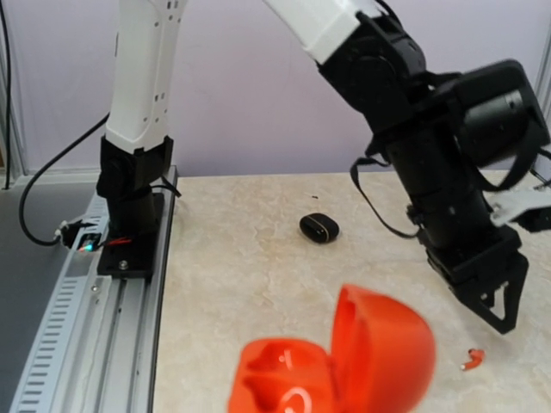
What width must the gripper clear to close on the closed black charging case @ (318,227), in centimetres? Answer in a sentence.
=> Width-wise, the closed black charging case @ (318,227) comes in at 5.4 centimetres.
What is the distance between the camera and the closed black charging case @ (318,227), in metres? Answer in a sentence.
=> From the viewpoint of this photo, the closed black charging case @ (318,227) is 0.593 metres away.
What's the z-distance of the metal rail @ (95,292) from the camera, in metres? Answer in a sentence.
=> From where the picture was taken, the metal rail @ (95,292) is about 0.486 metres away.
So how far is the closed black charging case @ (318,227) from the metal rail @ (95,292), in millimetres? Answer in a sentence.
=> The estimated distance from the metal rail @ (95,292) to the closed black charging case @ (318,227) is 298 millimetres.
